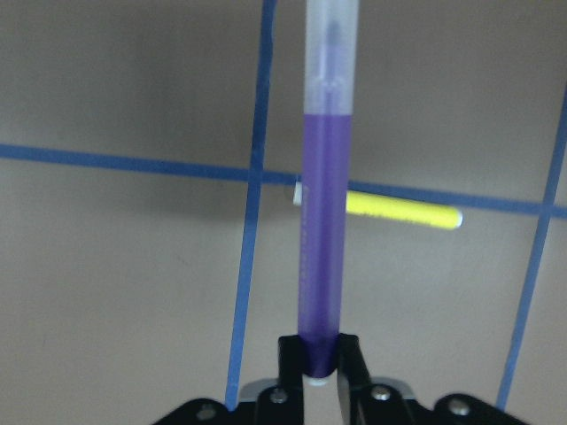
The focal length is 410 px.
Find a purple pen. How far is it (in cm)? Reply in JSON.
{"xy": [331, 18], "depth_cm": 12.0}
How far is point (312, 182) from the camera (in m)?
0.131
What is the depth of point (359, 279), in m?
0.350
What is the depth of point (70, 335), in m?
0.343
